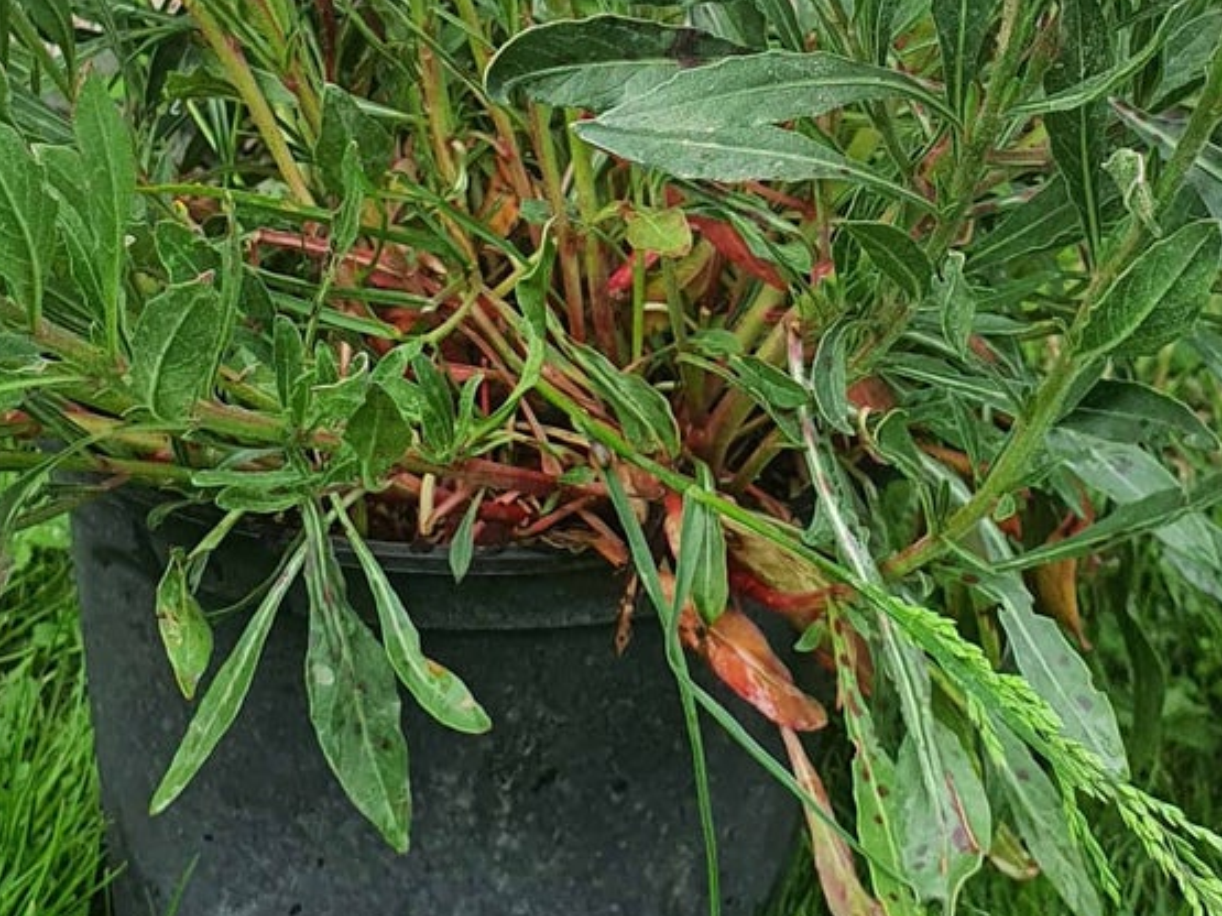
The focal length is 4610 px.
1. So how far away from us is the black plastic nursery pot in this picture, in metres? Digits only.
1.29
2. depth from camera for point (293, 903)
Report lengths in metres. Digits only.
1.31
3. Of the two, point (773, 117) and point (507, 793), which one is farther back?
point (507, 793)
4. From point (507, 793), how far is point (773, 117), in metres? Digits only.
0.30
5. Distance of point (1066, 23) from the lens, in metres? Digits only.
1.07
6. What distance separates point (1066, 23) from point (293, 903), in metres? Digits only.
0.40
